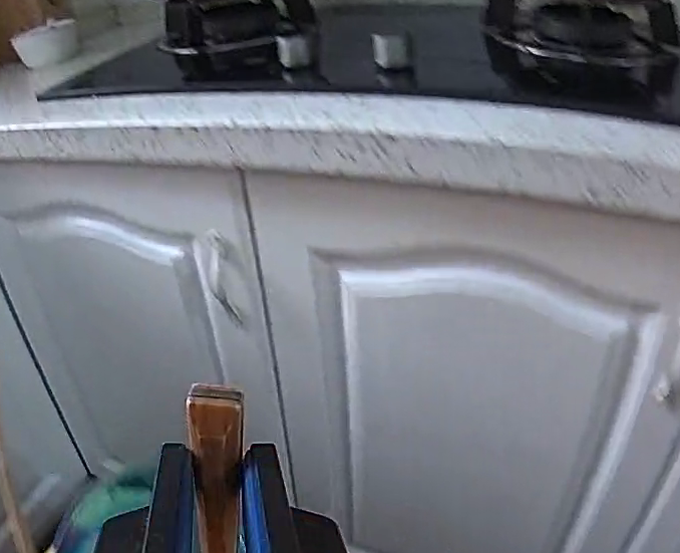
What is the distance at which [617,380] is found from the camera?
517mm

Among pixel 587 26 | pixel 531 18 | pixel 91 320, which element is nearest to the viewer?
pixel 587 26

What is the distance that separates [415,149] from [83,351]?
59.7 centimetres

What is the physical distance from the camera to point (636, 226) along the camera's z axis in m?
0.43

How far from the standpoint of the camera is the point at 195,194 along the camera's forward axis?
57.6cm

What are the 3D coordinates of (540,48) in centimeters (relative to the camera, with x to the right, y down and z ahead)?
(22.1, -23.8, 60.4)

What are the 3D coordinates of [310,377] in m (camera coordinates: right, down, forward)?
(-0.031, 0.109, 0.665)

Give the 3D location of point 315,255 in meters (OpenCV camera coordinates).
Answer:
(-0.022, -0.019, 0.571)

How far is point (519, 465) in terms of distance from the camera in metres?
0.62

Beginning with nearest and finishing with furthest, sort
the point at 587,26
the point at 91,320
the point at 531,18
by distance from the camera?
1. the point at 587,26
2. the point at 531,18
3. the point at 91,320

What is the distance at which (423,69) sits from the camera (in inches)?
21.84

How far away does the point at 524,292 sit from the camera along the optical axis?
508 millimetres

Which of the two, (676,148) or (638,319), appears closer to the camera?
(676,148)

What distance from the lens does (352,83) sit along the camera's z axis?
0.53 meters

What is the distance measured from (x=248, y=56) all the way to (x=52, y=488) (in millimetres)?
806

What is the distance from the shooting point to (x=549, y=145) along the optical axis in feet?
1.35

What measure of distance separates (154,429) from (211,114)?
20.71 inches

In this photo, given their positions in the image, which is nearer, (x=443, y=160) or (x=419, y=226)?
(x=443, y=160)

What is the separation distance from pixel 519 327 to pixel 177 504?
0.47m

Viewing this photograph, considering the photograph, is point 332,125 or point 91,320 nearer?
point 332,125

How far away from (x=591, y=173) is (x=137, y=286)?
507 millimetres

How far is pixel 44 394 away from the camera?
0.93 meters

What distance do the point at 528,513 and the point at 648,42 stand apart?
0.55 meters
